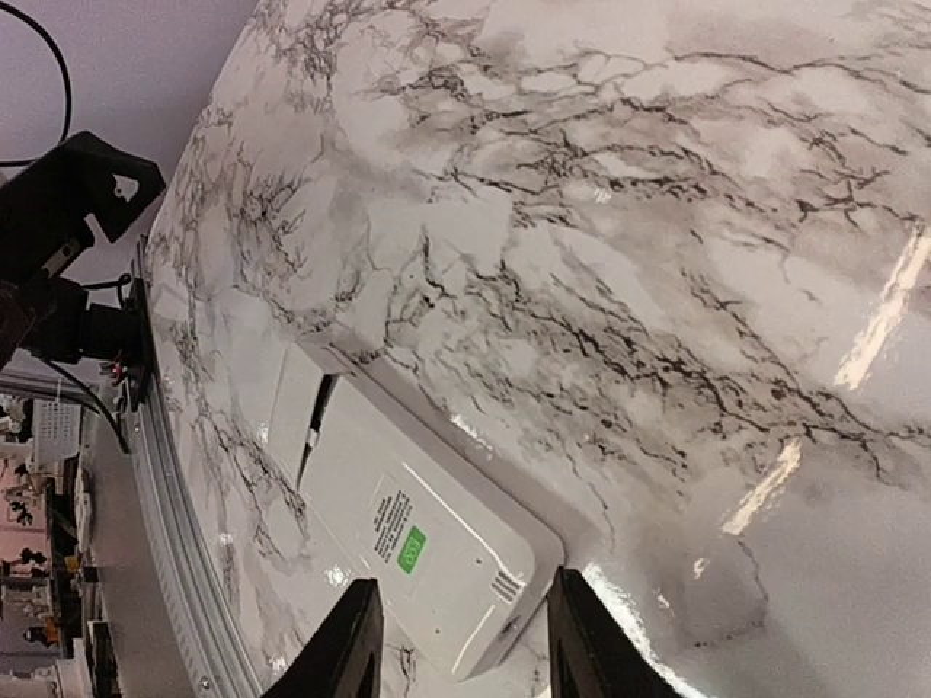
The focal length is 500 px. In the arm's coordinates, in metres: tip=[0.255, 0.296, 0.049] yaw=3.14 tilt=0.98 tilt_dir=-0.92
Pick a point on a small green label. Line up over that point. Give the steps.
Small green label: at (415, 541)
Where the gripper would land: (535, 575)
Gap right in the image ≈ -0.041 m
Gap up in the image ≈ 0.006 m
Image right, in the arm's axes = (cos(yaw), sin(yaw)) = (cos(3.14), sin(3.14)) = (-1.000, 0.002)
Image up, in the arm's axes = (-sin(yaw), cos(yaw)) = (-0.002, -1.000)
Move = gap right * image right + gap up * image up = -0.041 * (-1.000, 0.002) + 0.006 * (-0.002, -1.000) = (0.041, -0.006) m
New position = tip + move = (0.255, 0.296) + (0.041, -0.006) = (0.296, 0.290) m
Distance to move = sqrt(0.041^2 + (-0.006)^2) = 0.041 m
Lined up before the move (within 0.02 m)? 0.041 >= 0.02, so no
